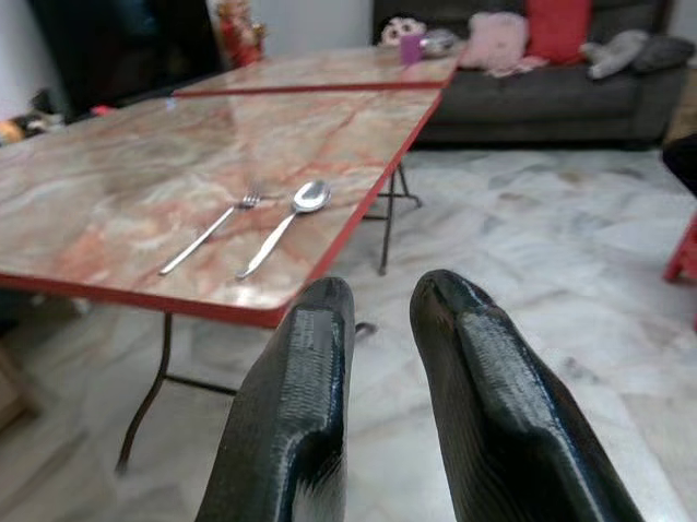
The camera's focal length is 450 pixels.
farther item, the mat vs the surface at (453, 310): Not found.
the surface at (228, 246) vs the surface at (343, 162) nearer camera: surface at (228, 246)
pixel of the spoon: (310, 197)
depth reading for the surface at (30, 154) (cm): 89
